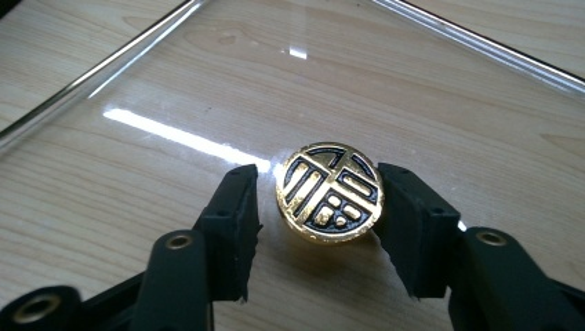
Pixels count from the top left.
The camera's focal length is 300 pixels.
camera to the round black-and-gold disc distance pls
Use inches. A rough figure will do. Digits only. 3
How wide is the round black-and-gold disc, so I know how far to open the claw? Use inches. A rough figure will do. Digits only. 1
